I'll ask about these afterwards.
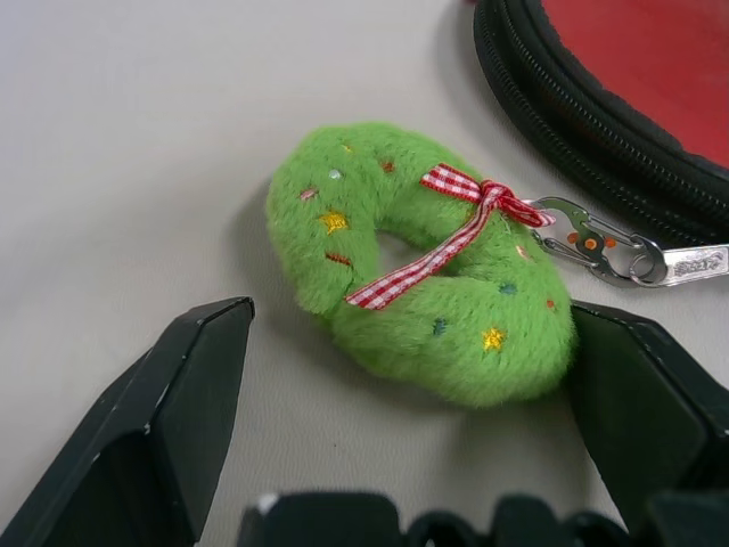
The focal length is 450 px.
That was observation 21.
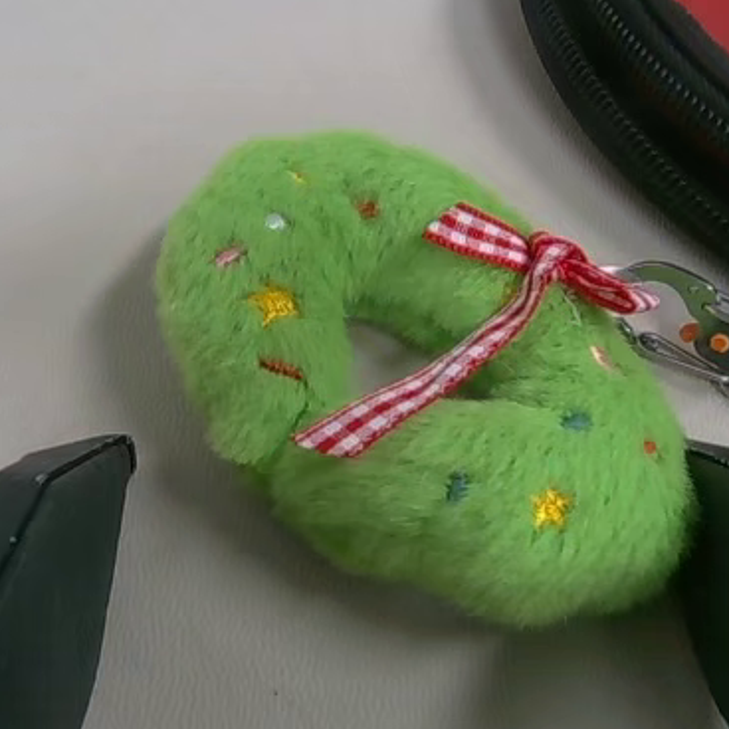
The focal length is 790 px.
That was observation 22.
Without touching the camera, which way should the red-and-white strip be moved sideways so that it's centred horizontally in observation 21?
left
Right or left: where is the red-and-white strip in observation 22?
right
